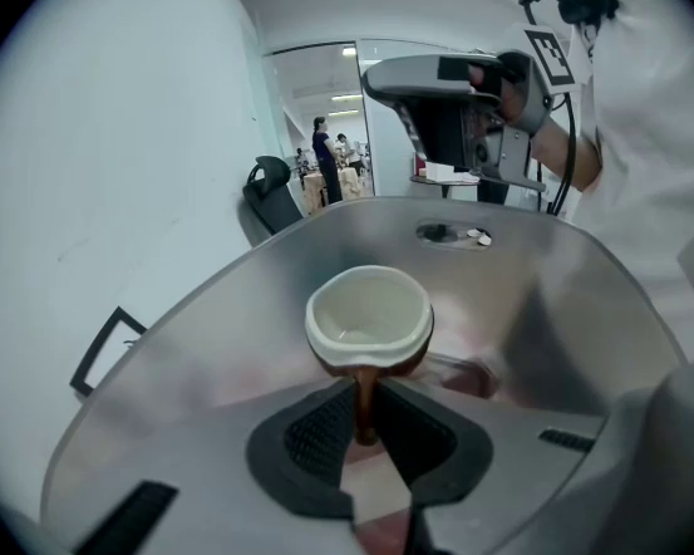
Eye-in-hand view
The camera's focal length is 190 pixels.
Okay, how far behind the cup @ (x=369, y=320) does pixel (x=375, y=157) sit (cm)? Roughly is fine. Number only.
184
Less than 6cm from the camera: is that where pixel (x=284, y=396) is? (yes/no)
no
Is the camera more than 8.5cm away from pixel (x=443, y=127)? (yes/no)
yes
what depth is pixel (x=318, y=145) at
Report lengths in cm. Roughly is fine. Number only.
260
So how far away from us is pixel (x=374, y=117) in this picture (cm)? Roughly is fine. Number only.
171
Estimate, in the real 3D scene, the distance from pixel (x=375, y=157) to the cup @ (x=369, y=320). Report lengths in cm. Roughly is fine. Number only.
234
